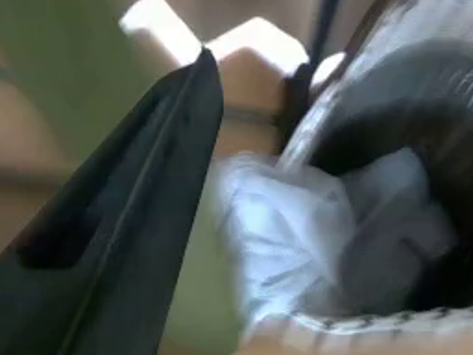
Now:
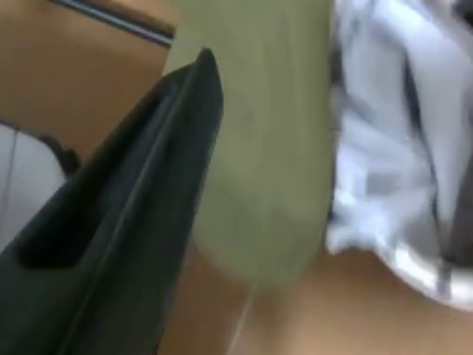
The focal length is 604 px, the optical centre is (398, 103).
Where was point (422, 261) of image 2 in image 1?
[310, 322]
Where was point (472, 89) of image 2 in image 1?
[321, 208]
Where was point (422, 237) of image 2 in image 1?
[317, 304]
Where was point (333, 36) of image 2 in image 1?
[223, 206]
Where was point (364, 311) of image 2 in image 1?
out of view
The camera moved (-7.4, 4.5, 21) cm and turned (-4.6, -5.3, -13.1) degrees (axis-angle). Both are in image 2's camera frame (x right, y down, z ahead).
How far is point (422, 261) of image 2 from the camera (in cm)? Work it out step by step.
Same point in image 1: (310, 322)
Lens distortion: small
Without the rotation = (310, 322) rotated by (4.6, 5.3, 13.1) degrees = (327, 248)
Disparity in x = 327 - 422 = -95 px
Pixels from centre = 327 - 398 = -71 px
Depth = (focal length * move right - pixels from centre * move ahead) / disparity = (604 * (-7.4) - (-71) * 21) / (-95) = (-4469.6 - (-1491)) / (-95) = -2978.6 / (-95) = 31.4 cm
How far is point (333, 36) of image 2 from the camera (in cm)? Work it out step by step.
Same point in image 1: (223, 206)
Lens distortion: small
Without the rotation = (223, 206) rotated by (4.6, 5.3, 13.1) degrees = (270, 121)
Disparity in y = 121 - 36 = 85 px
Pixels from centre = 121 - 103 = 18 px
Depth = (focal length * move down - pixels from centre * move ahead) / disparity = (604 * 4.5 - 18 * 21) / 85 = (2718 - 378) / 85 = 2340 / 85 = 27.5 cm
